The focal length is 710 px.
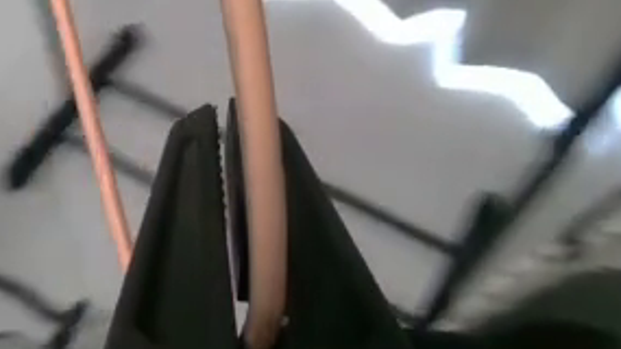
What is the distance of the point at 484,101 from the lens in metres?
1.38

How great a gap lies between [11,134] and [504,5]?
918mm

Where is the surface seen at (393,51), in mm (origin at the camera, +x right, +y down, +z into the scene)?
(153, -240, 1407)

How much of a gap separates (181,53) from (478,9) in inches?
21.95

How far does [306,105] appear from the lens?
4.351 ft

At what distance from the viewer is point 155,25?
1364 mm

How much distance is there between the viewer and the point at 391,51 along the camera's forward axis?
140.6cm

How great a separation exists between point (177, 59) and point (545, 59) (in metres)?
0.68

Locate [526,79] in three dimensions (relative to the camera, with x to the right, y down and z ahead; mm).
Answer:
(393, -180, 1411)

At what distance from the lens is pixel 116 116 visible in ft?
4.12

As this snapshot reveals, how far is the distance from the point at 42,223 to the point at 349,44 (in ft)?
2.22

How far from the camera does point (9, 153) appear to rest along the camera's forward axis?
119.5cm

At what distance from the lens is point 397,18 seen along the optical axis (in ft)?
4.74

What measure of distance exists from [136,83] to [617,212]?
86.8 centimetres

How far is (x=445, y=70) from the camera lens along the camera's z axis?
139.8 centimetres

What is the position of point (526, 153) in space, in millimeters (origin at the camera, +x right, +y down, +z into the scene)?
(368, -39, 1331)

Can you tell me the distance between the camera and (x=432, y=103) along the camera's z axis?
53.60 inches
